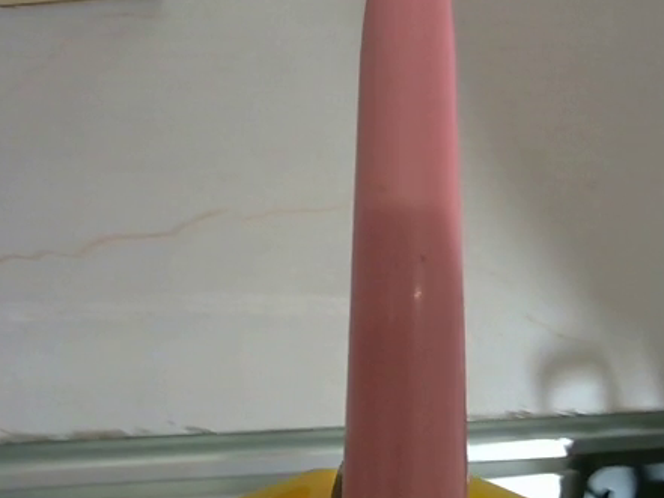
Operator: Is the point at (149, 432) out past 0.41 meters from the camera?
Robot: No.
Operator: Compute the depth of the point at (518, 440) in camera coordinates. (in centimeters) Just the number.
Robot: 24.1
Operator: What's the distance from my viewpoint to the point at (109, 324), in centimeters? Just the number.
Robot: 20.9
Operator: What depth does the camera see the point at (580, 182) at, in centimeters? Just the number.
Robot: 21.2
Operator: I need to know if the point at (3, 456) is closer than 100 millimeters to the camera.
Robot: No.
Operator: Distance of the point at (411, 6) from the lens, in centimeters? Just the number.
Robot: 7.6
